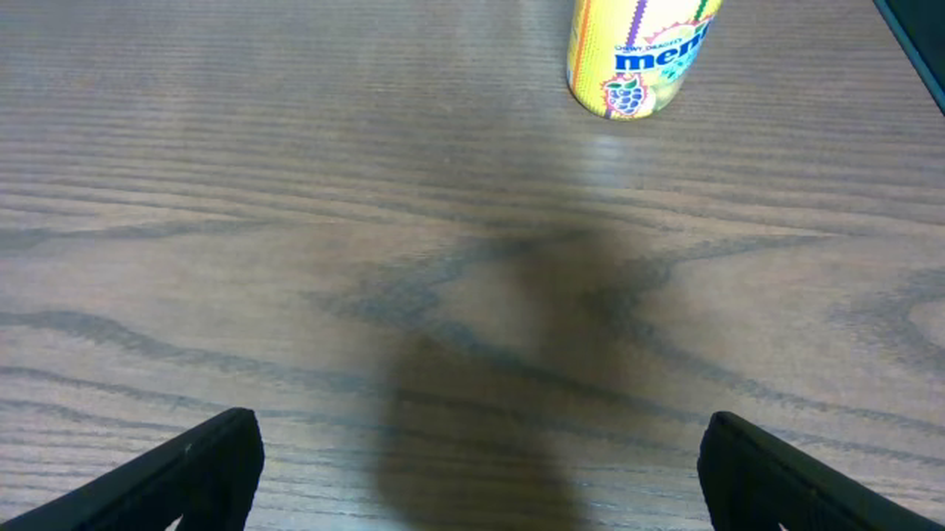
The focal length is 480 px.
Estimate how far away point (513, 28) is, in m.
0.258
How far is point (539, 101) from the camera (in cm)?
24.0
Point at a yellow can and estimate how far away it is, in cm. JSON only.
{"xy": [638, 37], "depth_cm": 18.6}
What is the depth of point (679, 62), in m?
0.201
